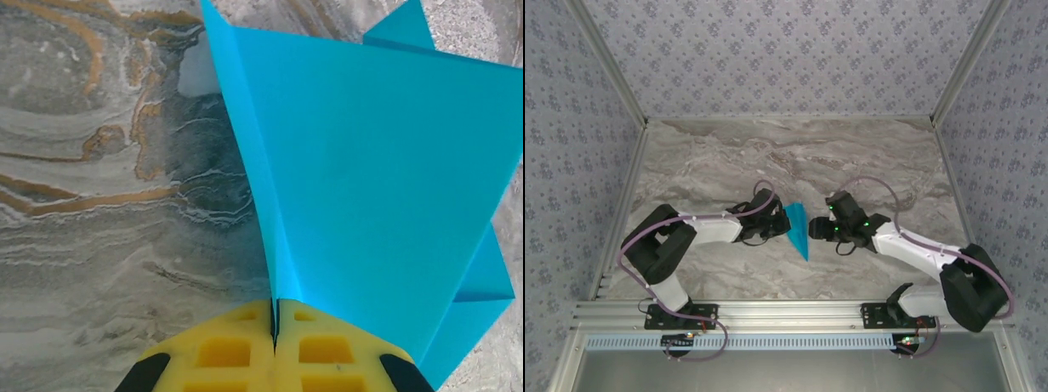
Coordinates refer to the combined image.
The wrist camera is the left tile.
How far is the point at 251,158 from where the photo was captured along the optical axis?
98mm

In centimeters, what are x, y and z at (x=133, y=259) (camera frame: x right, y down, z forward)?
(-3.2, 1.6, 8.4)

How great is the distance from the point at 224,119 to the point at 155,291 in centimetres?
5.0

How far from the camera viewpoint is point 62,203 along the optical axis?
74 millimetres

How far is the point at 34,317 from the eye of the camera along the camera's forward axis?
0.074m

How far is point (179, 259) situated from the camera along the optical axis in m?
0.091

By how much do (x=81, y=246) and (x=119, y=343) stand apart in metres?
0.028

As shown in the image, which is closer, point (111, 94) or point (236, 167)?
point (111, 94)

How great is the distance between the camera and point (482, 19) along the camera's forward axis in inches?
6.36

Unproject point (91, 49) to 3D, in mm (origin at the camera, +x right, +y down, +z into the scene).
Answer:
(-37, -32, 73)

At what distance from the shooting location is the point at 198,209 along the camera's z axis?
92mm

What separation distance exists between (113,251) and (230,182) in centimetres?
3.5

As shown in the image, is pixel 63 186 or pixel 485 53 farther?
pixel 485 53

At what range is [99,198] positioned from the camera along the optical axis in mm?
78

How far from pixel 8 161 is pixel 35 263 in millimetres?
22

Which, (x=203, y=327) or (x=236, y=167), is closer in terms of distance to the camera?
(x=203, y=327)

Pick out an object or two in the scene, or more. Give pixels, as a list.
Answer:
- wings (375, 177)

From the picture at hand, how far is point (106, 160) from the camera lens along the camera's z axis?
3.05 inches
